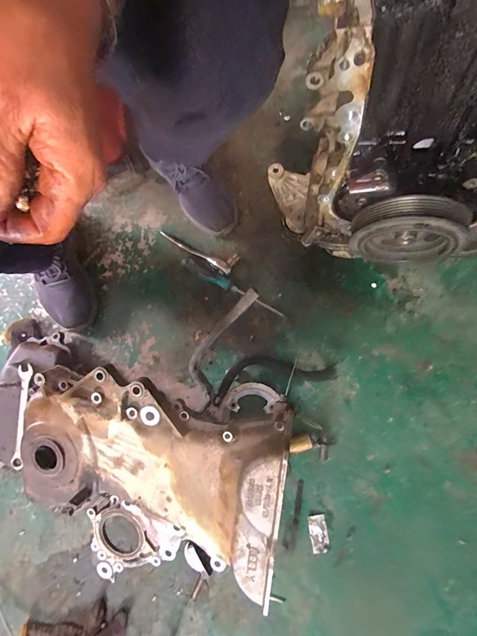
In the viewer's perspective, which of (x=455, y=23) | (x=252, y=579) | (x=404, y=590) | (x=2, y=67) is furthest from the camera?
(x=404, y=590)

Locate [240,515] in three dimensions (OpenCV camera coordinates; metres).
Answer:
(0.003, 0.226, 0.355)

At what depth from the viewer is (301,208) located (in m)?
0.580

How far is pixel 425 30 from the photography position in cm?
21.8

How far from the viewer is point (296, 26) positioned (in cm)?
56.5

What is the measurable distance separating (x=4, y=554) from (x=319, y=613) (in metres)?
0.550

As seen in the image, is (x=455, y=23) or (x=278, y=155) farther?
(x=278, y=155)

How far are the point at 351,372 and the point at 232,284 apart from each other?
272 mm

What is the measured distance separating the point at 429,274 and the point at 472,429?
296 millimetres

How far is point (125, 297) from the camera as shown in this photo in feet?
2.054

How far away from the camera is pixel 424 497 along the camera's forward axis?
1.769ft

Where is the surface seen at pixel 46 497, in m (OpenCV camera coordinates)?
(-0.287, 0.269, 0.464)

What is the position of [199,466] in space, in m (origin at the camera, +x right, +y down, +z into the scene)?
(-0.050, 0.191, 0.398)

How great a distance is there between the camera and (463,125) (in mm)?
298

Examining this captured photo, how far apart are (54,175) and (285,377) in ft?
1.628

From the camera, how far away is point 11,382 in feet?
1.660

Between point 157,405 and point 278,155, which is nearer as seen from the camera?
point 157,405

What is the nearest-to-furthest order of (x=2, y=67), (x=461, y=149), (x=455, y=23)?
1. (x=2, y=67)
2. (x=455, y=23)
3. (x=461, y=149)

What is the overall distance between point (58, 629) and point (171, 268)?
0.654 metres

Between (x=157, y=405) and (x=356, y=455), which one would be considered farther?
(x=356, y=455)

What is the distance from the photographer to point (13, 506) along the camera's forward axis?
1.842 ft

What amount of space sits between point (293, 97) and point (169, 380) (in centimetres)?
61.8

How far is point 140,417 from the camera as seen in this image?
1.390 feet
